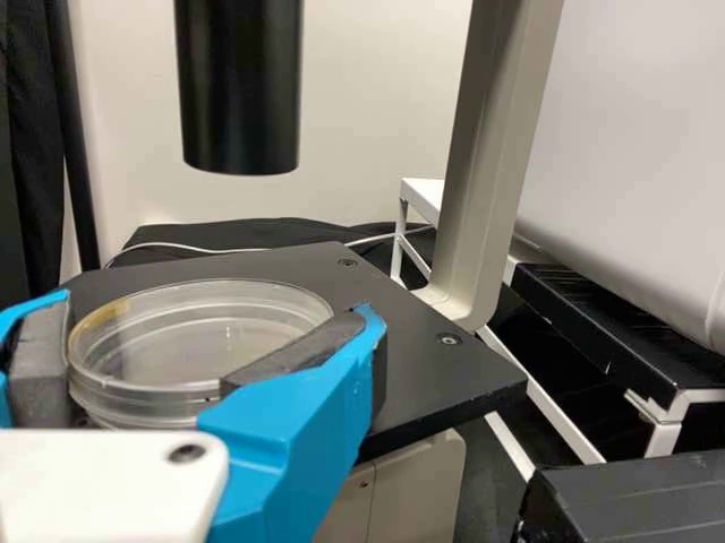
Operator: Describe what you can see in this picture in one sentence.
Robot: Blue gripper jaws with dark grey pads are on either side of a clear round dish at a flat black platform, with a black cylinder hanging above and a beige upright post behind.
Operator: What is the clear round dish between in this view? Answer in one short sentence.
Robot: The clear round dish is between the two dark grey pads of the gripper.
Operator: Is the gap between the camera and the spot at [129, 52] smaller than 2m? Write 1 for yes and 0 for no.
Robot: 1
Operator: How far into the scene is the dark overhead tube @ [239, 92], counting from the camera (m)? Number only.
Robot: 0.178
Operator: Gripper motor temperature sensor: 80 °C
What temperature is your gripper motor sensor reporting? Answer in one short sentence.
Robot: The gripper motor sensor is reporting 80 °C.
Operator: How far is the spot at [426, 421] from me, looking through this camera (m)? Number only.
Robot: 0.201
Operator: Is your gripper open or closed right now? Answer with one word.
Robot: Open
